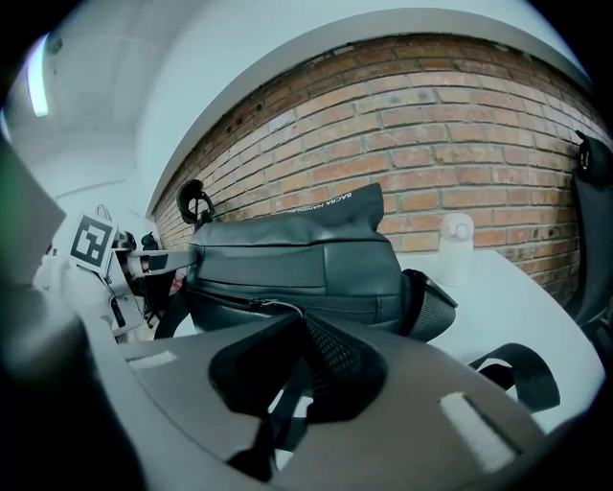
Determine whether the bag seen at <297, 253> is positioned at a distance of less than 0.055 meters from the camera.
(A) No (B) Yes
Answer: (A)
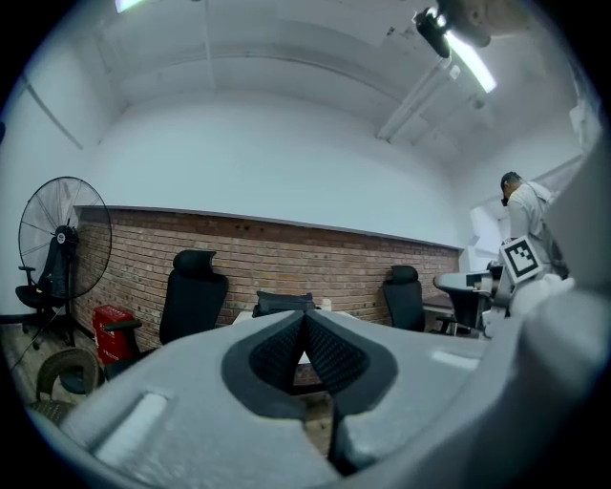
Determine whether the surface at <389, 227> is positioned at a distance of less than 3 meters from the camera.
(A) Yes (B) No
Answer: (A)
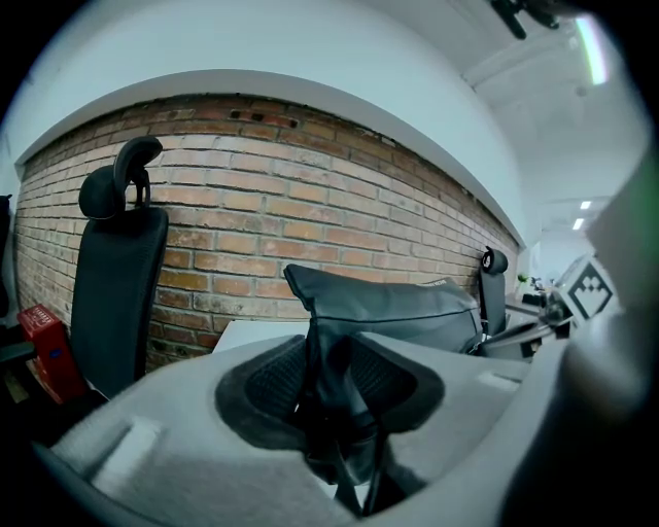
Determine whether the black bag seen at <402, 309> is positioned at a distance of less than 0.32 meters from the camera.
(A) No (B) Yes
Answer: (B)
